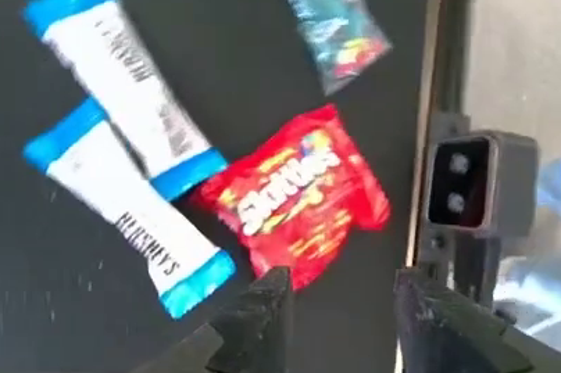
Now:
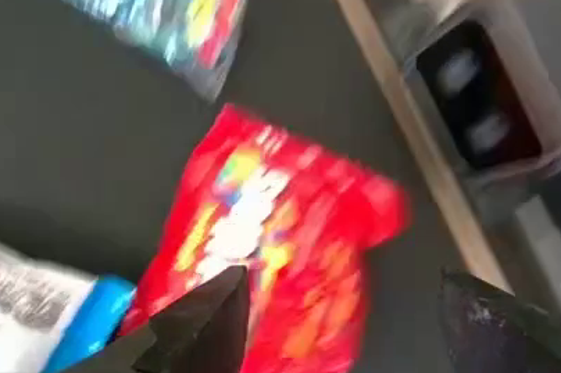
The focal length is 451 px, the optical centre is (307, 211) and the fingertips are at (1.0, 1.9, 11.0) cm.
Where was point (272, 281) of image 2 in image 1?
[305, 207]
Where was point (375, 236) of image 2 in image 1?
[364, 221]
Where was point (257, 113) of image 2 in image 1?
[342, 119]
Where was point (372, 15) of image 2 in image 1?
[433, 107]
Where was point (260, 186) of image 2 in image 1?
[323, 156]
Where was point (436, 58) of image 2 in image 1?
[451, 150]
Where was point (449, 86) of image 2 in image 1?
[451, 168]
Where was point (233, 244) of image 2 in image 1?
[295, 176]
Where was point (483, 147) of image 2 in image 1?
[452, 210]
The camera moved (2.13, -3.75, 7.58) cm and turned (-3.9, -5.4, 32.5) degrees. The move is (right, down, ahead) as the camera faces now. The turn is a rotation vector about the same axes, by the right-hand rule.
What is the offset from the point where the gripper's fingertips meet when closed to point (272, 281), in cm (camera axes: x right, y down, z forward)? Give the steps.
In image 1: (305, 207)
Lens distortion: small
Without the rotation = (305, 207) rotated by (3.9, 5.4, -32.5) degrees = (335, 168)
Disparity in y = 168 − 281 = -113 px
Pixels from centre = 168 − 211 = -43 px
Depth = (focal length × move down − pixels from centre × move ahead) ÷ disparity = (451 × (-3.75) − (-43) × 7.58) ÷ (-113) = (-1691.25 − (-325.94)) ÷ (-113) = -1365.31 ÷ (-113) = 12.1 cm
Right of the camera = (x − centre x) × depth ÷ focal length = (272 − 307) × 12.1 ÷ 451 = -0.9 cm
Down from the camera = (y − centre y) × depth ÷ focal length = (281 − 211) × 12.1 ÷ 451 = 1.9 cm
Offset = (right, down, depth) − fingertips = (-0.9, 1.9, 12.1) − (1.0, 1.9, 11.0) = (-1.9, 0.0, 1.1) cm
Would closing now pinch that exact spot? maybe
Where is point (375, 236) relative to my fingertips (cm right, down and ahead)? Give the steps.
In image 1: (364, 221)
Lens distortion: small
Without the rotation = (364, 221) rotated by (3.9, 5.4, -32.5) degrees = (394, 147)
Disparity in y = 147 − 236 = -89 px
Pixels from centre = 147 − 211 = -64 px
Depth = (focal length × move down − pixels from centre × move ahead) ÷ disparity = (451 × (-3.75) − (-64) × 7.58) ÷ (-89) = (-1691.25 − (-485.12)) ÷ (-89) = -1206.13 ÷ (-89) = 13.6 cm
Right of the camera = (x − centre x) × depth ÷ focal length = (375 − 307) × 13.6 ÷ 451 = 2.1 cm
Down from the camera = (y − centre y) × depth ÷ focal length = (236 − 211) × 13.6 ÷ 451 = 0.8 cm
Offset = (right, down, depth) − fingertips = (2.1, 0.8, 13.6) − (1.0, 1.9, 11.0) = (1.1, -1.1, 2.6) cm
Would closing now pinch that exact spot? no
